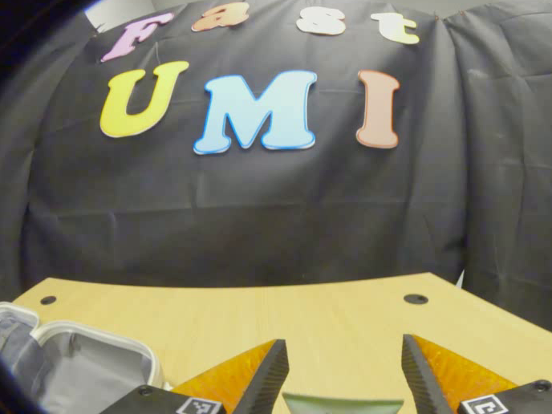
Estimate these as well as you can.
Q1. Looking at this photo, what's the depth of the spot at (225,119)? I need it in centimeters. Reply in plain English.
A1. The spot at (225,119) lies at roughly 90.2 centimeters from the camera.

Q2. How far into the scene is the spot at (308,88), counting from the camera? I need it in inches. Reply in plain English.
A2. In camera coordinates, the spot at (308,88) has a depth of 35.3 inches.

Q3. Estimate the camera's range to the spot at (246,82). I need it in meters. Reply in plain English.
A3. The estimated depth of the spot at (246,82) from the camera is 0.908 meters.

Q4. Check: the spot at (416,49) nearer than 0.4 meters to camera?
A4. nope

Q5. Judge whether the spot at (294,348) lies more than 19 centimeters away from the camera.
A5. yep

